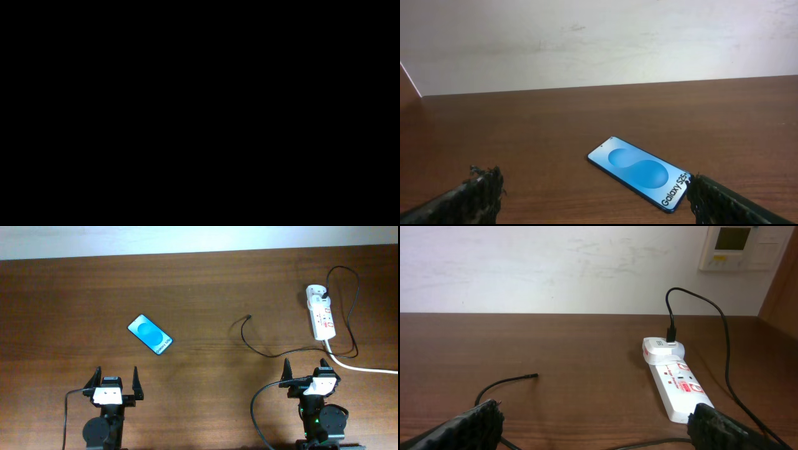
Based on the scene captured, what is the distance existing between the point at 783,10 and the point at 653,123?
0.474 m

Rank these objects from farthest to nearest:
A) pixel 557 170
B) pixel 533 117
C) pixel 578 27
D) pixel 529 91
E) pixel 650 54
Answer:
pixel 529 91 → pixel 650 54 → pixel 578 27 → pixel 533 117 → pixel 557 170

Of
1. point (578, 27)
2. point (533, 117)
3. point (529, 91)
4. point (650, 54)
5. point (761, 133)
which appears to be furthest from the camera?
point (529, 91)

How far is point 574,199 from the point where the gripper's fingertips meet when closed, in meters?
0.211

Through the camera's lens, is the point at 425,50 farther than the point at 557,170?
Yes

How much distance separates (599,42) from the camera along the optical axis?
1.834ft

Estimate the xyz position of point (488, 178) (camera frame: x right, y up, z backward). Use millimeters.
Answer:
(-49, -29, -89)

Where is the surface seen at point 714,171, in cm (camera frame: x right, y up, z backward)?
(17.9, -9.2, -31.3)

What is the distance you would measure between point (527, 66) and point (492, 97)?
5.43 inches

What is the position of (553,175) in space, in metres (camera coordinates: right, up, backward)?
(-0.073, -0.101, -0.324)

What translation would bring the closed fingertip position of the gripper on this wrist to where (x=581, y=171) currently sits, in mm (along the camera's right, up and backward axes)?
(-28, -63, -232)

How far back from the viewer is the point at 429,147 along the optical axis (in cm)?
40.4

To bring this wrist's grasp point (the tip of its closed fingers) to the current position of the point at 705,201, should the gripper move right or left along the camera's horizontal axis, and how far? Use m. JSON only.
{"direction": "right", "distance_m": 0.044}

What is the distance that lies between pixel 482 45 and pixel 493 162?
14.41 inches

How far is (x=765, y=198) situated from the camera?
269mm

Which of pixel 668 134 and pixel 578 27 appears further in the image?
pixel 578 27

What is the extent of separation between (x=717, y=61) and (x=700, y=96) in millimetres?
147

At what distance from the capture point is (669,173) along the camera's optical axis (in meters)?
0.303

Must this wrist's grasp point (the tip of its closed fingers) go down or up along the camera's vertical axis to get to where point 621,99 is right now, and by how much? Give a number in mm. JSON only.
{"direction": "up", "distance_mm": 69}

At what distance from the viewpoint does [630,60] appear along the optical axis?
58.7cm

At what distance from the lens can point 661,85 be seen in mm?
605

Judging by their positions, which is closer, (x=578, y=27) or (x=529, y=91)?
(x=578, y=27)

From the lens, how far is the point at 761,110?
45.7 cm

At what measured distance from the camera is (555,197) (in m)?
0.287

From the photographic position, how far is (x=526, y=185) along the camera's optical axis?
309 millimetres

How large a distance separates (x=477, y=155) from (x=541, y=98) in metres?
0.238

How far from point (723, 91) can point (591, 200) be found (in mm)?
479
